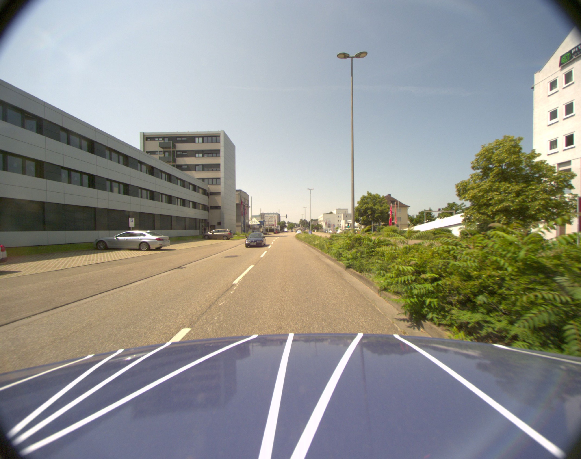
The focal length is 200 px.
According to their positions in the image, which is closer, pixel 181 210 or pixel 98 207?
pixel 98 207

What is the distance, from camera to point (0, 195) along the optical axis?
1322cm

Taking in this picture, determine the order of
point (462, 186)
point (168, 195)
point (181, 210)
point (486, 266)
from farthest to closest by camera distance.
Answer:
point (181, 210) > point (168, 195) > point (462, 186) > point (486, 266)

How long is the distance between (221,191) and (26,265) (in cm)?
3952

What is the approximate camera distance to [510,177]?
16306mm

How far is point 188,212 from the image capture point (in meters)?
36.2

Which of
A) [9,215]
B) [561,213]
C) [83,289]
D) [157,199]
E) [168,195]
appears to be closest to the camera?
[83,289]

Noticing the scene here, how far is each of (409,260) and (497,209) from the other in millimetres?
18829

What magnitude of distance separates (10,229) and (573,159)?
148 ft

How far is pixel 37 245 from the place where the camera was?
595 inches

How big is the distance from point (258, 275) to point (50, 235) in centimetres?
1944

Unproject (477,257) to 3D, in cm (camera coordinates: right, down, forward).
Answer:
(269, 38, 295)

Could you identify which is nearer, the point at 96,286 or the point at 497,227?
the point at 96,286

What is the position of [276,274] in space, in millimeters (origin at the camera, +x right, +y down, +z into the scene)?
(-567, 1591, 7638)

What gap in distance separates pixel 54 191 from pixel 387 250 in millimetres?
24231

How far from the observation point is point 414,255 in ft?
13.3

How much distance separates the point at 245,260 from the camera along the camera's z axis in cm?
1176

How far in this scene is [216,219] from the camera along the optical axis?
47566mm

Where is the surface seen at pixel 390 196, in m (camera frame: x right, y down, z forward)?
(34.29, -12.07, 70.76)

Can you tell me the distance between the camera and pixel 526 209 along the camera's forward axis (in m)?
15.0

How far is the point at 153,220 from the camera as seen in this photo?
27741 millimetres

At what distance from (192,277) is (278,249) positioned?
9.49 metres

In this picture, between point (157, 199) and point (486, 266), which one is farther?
point (157, 199)
